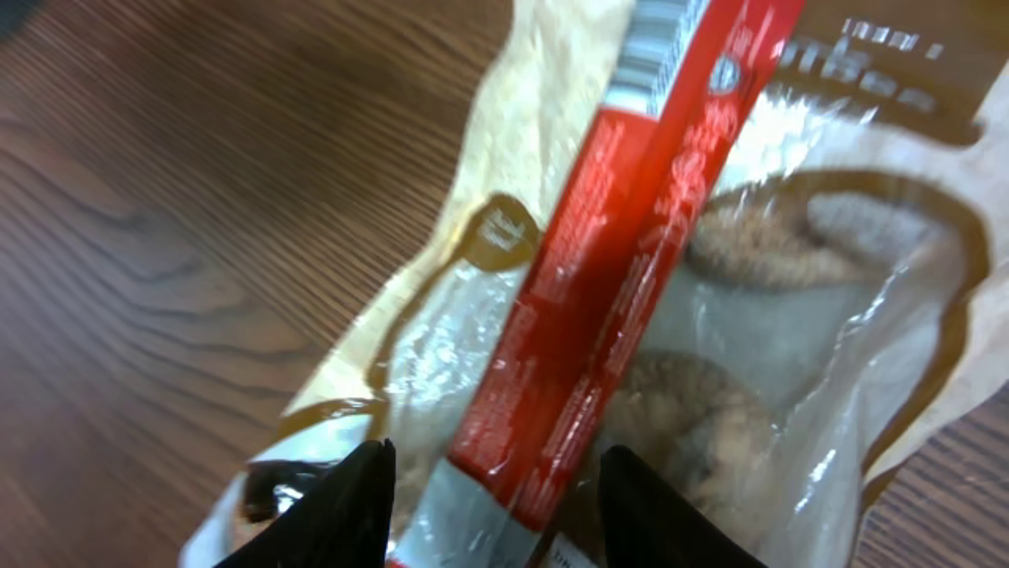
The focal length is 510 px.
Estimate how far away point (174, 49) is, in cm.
20.6
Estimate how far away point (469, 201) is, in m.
0.148
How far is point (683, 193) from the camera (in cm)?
10.0
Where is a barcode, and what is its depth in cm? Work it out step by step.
Pixel: (639, 68)
Edge pixels: (624, 42), (681, 61)
Apparent span = √((681 − 624)² + (61 − 42)²) = 60 px
Real span ≈ 1.3 cm
Distance from the camera = focal length × real span ÷ apparent span = 510 × 1.3 ÷ 60 = 11.1 cm
